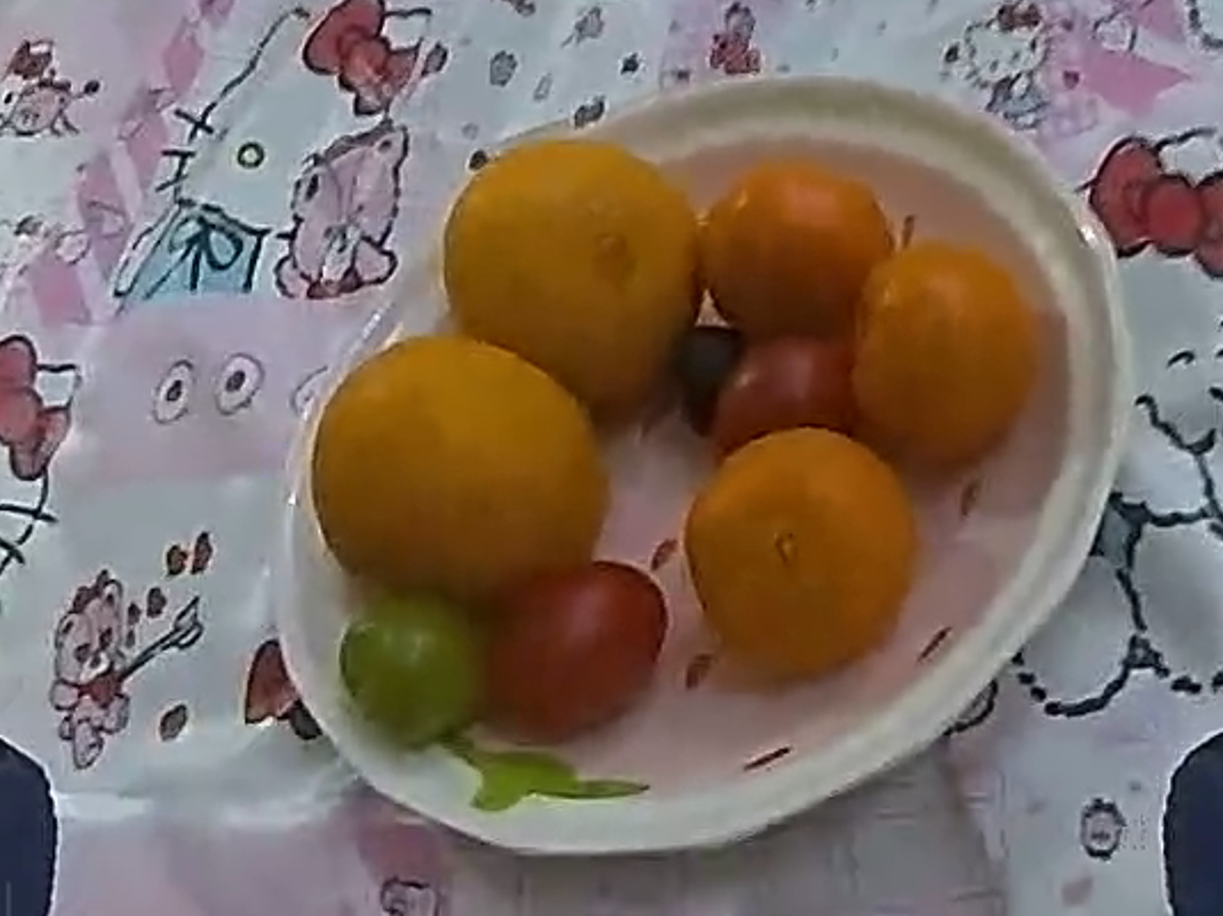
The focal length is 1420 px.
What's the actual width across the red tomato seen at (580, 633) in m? 0.035
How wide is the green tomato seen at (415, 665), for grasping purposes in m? 0.029
